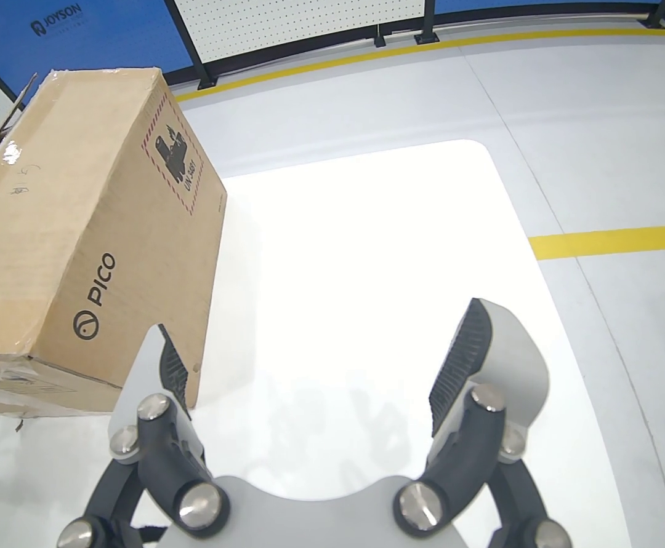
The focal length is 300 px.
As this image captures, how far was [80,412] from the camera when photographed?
0.868ft

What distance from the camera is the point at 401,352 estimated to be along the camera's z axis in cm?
27.3

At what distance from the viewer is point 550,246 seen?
102.5 cm

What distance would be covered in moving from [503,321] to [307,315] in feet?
0.781

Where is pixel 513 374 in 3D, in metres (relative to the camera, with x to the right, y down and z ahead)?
(0.047, 0.027, 0.076)

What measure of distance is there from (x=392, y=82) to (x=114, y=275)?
190.0 centimetres

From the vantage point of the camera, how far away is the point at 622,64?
4.937 feet

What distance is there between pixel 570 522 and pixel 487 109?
168.6 cm

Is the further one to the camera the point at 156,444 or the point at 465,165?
the point at 465,165

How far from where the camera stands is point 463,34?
1.855 m

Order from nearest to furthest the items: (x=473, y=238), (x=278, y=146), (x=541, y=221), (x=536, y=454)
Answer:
(x=536, y=454)
(x=473, y=238)
(x=541, y=221)
(x=278, y=146)

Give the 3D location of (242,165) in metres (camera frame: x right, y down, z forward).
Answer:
(-0.469, -0.536, 1.529)

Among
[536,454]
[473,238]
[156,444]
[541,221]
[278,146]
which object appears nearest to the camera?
[156,444]

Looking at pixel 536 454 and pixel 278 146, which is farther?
pixel 278 146

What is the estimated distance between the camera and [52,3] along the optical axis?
1.606m

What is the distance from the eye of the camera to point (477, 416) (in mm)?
68

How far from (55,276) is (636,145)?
186.4cm

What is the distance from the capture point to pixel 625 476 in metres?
0.641

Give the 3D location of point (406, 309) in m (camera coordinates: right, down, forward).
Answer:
(0.070, 0.040, 0.293)

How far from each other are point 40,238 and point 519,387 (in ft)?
0.859

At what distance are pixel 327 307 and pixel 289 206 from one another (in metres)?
0.153

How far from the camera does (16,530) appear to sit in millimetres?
227

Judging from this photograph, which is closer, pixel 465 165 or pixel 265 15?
pixel 465 165
